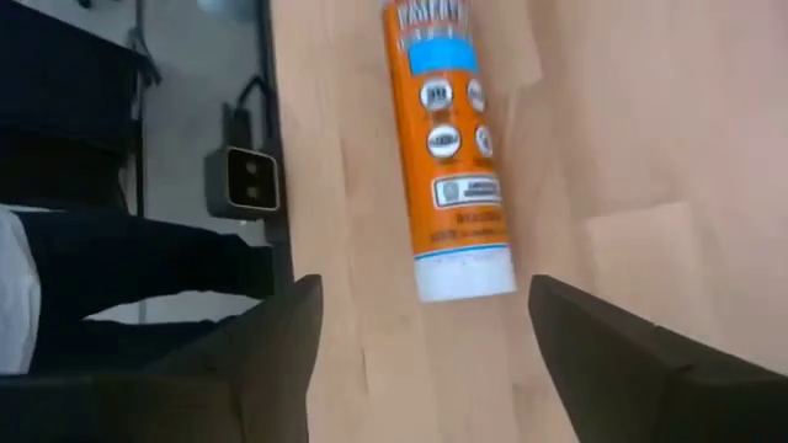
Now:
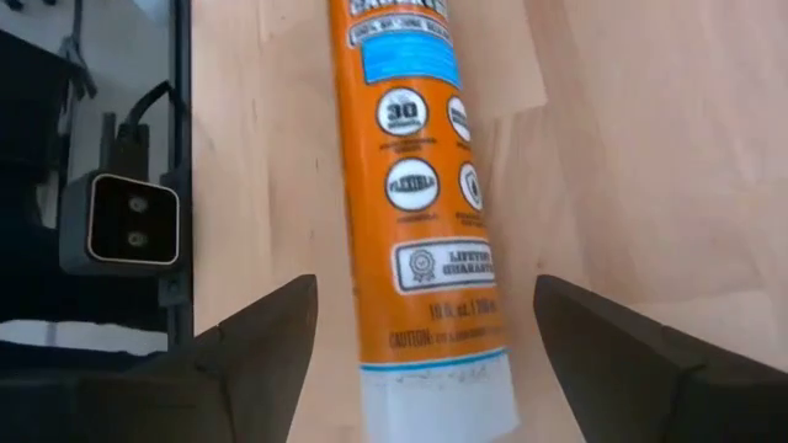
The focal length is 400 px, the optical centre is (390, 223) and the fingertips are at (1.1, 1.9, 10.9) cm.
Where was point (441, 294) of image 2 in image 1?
[463, 209]
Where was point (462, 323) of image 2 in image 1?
[476, 226]
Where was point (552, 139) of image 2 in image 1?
[545, 105]
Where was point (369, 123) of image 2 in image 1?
[415, 102]
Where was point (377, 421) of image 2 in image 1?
[425, 286]
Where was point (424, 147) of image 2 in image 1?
[451, 116]
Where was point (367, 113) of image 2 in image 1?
[413, 96]
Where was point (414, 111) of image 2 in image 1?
[444, 93]
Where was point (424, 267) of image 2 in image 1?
[452, 192]
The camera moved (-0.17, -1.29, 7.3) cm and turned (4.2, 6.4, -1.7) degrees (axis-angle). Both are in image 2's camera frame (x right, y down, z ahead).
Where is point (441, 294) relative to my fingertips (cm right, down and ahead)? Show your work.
Same point in image 1: (463, 209)
Lens distortion: small
Corrected for the turn = (463, 209) rotated by (-4.2, -6.4, 1.7) degrees = (418, 240)
Parallax in y = 240 − 294 = -54 px
Pixels from centre = 240 − 223 = 17 px
Depth = (focal length × move down − pixels from centre × move ahead) ÷ parallax = (400 × (-1.29) − 17 × 7.3) ÷ (-54) = (-516 − 124.1) ÷ (-54) = -640.1 ÷ (-54) = 11.9 cm
Right of the camera = (x − centre x) × depth ÷ focal length = (441 − 390) × 11.9 ÷ 400 = 1.5 cm
Down from the camera = (y − centre y) × depth ÷ focal length = (294 − 223) × 11.9 ÷ 400 = 2.1 cm
From the fingertips = (right, down, depth) − fingertips = (1.5, 2.1, 11.9) − (1.1, 1.9, 10.9) = (0.4, 0.2, 1.0) cm
Between the fingers? maybe
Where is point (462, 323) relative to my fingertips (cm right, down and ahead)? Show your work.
Same point in image 1: (476, 226)
Lens distortion: small
Corrected for the turn = (476, 226) rotated by (-4.2, -6.4, 1.7) degrees = (430, 257)
Parallax in y = 257 − 323 = -66 px
Pixels from centre = 257 − 223 = 34 px
Depth = (focal length × move down − pixels from centre × move ahead) ÷ parallax = (400 × (-1.29) − 34 × 7.3) ÷ (-66) = (-516 − 248.2) ÷ (-66) = -764.2 ÷ (-66) = 11.6 cm
Right of the camera = (x − centre x) × depth ÷ focal length = (462 − 390) × 11.6 ÷ 400 = 2.1 cm
Down from the camera = (y − centre y) × depth ÷ focal length = (323 − 223) × 11.6 ÷ 400 = 2.9 cm
From the fingertips = (right, down, depth) − fingertips = (2.1, 2.9, 11.6) − (1.1, 1.9, 10.9) = (1.0, 1.0, 0.7) cm
Between the fingers? maybe
